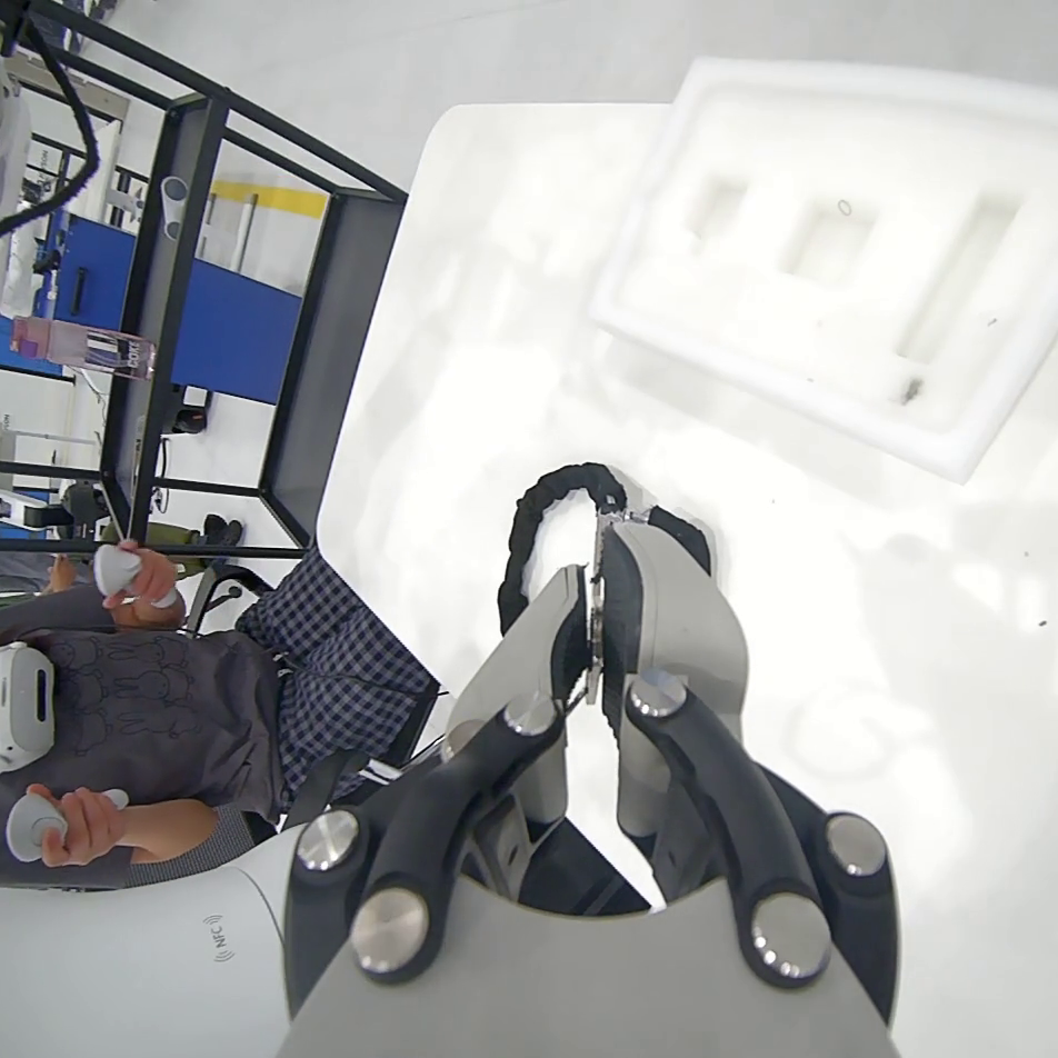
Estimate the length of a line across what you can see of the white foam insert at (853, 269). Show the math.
Real size ≈ 20.4 cm
Endpoints: (793, 408), (939, 73)
Apparent size = √((939 − 793)² + (408 − 73)²) = 365 px
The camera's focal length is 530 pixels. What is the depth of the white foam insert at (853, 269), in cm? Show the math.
Depth = focal length × real size ÷ apparent size = 530 × 20.4 ÷ 365 = 29.6 cm
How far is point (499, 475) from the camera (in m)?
0.546
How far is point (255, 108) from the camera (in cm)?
79.3
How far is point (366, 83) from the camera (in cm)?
187.8
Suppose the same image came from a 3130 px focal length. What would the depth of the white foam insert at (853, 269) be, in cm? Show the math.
Depth = focal length × real size ÷ apparent size = 3130 × 20.4 ÷ 365 = 174.9 cm
